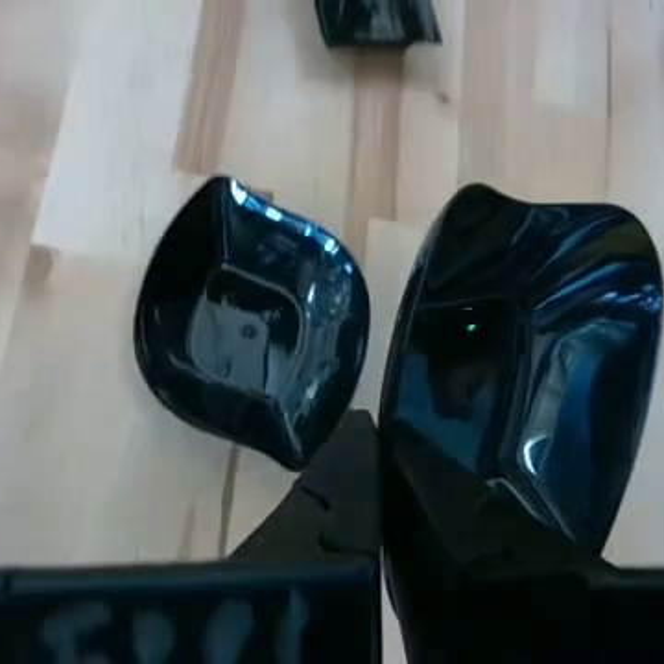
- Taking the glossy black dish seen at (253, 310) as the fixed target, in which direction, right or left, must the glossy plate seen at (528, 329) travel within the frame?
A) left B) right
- A
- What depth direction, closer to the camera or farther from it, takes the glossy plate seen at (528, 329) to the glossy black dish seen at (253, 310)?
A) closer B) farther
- B
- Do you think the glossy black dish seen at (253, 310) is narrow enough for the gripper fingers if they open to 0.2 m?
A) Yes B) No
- A
